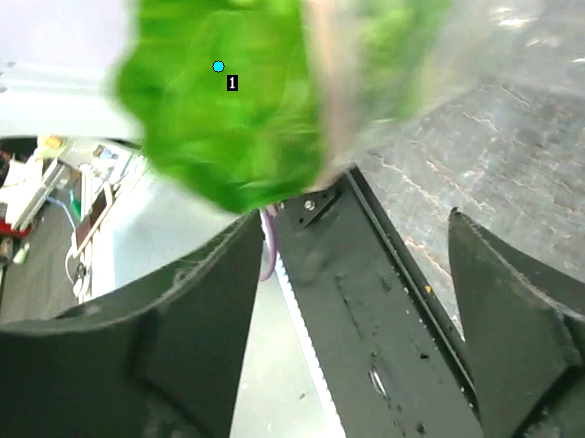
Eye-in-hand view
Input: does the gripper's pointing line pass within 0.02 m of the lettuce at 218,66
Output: no
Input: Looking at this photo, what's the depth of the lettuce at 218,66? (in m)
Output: approximately 0.149 m
